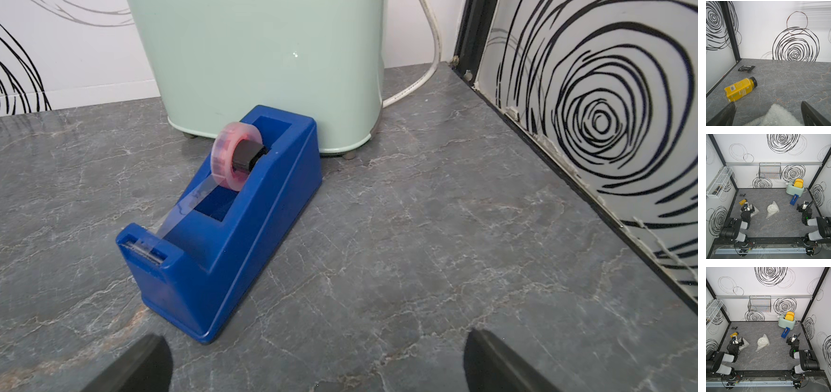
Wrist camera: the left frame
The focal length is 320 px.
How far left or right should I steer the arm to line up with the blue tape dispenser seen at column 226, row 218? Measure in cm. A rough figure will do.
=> 6 cm left
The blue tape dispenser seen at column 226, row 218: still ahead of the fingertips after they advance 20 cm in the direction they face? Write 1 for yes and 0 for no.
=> 0
